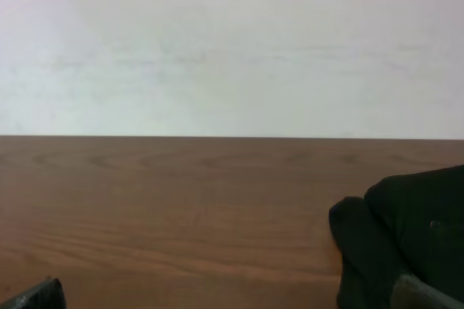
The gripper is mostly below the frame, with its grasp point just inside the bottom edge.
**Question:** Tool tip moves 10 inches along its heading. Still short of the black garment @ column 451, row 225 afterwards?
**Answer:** No

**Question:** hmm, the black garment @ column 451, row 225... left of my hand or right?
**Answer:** Right, that's it.

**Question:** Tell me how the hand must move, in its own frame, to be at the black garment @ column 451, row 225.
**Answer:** Move 8.0 inches to the right, 3.4 inches down and 7.2 inches forward.

